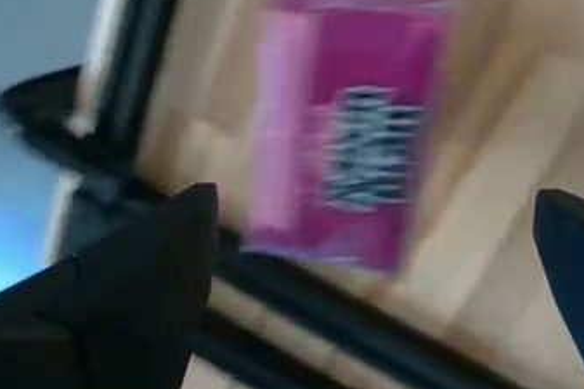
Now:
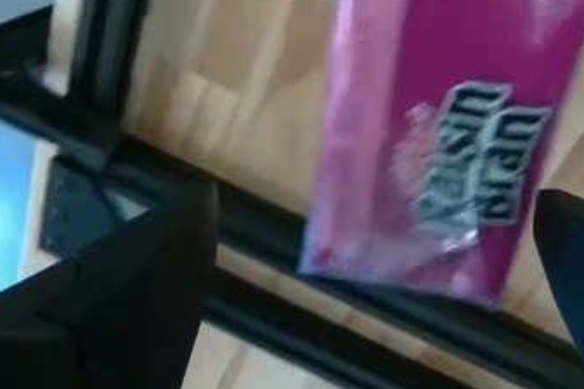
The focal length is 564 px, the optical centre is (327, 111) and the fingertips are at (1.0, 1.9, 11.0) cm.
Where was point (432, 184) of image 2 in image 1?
[336, 169]
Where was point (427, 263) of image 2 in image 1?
[337, 236]
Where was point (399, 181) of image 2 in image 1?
[311, 167]
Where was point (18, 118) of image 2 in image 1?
[47, 148]
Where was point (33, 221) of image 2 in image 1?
[49, 253]
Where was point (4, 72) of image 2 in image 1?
[38, 112]
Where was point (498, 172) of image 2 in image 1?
[387, 158]
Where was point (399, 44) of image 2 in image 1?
[313, 58]
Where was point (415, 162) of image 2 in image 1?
[323, 150]
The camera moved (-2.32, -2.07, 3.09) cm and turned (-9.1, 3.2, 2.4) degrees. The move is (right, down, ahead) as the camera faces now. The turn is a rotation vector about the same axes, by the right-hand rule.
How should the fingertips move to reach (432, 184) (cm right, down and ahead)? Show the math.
Match in image 1: (336, 169)
Lens distortion: small
With the camera's turn undone = (336, 169) rotated by (9.1, -3.2, -2.4) degrees = (305, 79)
Parallax in x = 305 - 432 = -127 px
Pixels from centre = 305 - 327 = -22 px
Depth = (focal length * move right - pixels from centre * move ahead) / parallax = (564 * (-2.32) - (-22) * 3.09) / (-127) = (-1308.48 - (-67.98)) / (-127) = -1240.5 / (-127) = 9.8 cm
Right of the camera = (x - centre x) * depth / focal length = (432 - 327) * 9.8 / 564 = 1.8 cm
Down from the camera = (y - centre y) * depth / focal length = (184 - 111) * 9.8 / 564 = 1.3 cm
From the fingertips = (right, down, depth) - fingertips = (1.8, 1.3, 9.8) - (1.0, 1.9, 11.0) = (0.8, -0.6, -1.2) cm
Between the fingers? yes
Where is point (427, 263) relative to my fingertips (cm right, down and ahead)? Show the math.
Match in image 1: (337, 236)
Lens distortion: small
With the camera's turn undone = (337, 236) rotated by (9.1, -3.2, -2.4) degrees = (309, 145)
Parallax in x = 309 - 427 = -118 px
Pixels from centre = 309 - 327 = -18 px
Depth = (focal length * move right - pixels from centre * move ahead) / parallax = (564 * (-2.32) - (-18) * 3.09) / (-118) = (-1308.48 - (-55.62)) / (-118) = -1252.86 / (-118) = 10.6 cm
Right of the camera = (x - centre x) * depth / focal length = (427 - 327) * 10.6 / 564 = 1.9 cm
Down from the camera = (y - centre y) * depth / focal length = (263 - 111) * 10.6 / 564 = 2.9 cm
From the fingertips = (right, down, depth) - fingertips = (1.9, 2.9, 10.6) - (1.0, 1.9, 11.0) = (0.9, 1.0, -0.4) cm
Between the fingers? yes
